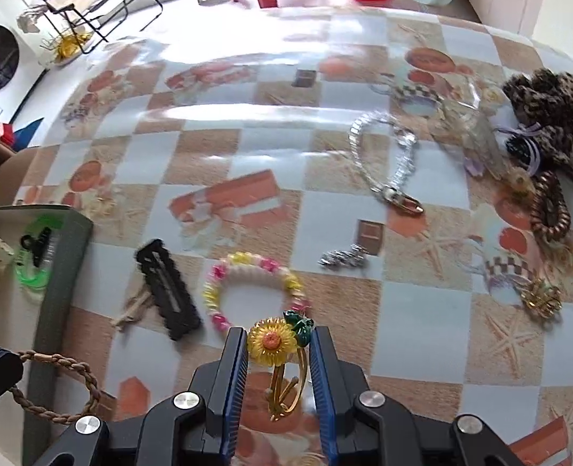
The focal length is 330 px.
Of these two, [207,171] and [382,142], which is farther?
[207,171]

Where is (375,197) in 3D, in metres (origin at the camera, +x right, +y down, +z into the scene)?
(0.067, -0.027, 0.241)

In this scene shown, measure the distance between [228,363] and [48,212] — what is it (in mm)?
298

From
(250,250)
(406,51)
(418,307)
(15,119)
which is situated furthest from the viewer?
(15,119)

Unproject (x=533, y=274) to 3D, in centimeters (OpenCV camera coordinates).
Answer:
(18.6, 2.7, 19.3)

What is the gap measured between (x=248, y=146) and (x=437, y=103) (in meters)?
0.180

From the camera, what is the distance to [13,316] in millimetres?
255

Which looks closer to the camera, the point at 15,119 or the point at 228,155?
the point at 228,155

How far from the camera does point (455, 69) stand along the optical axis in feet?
0.904

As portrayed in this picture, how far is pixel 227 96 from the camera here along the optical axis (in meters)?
0.314

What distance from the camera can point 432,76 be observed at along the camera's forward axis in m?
0.277

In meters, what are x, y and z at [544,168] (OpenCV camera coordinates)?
(0.216, -0.059, 0.209)

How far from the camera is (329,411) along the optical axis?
7.4cm

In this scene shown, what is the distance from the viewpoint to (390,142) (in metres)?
0.258

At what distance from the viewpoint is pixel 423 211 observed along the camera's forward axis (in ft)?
0.752

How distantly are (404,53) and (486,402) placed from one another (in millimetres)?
325

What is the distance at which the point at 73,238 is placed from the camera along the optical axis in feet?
0.838

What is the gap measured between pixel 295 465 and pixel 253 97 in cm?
31.5

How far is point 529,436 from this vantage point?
0.484ft

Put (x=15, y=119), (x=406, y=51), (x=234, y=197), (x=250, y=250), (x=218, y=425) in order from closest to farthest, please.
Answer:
(x=218, y=425), (x=250, y=250), (x=234, y=197), (x=406, y=51), (x=15, y=119)

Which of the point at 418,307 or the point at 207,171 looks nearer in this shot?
the point at 418,307

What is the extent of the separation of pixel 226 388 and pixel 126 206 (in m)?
0.251

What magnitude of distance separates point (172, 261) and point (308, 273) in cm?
10.5
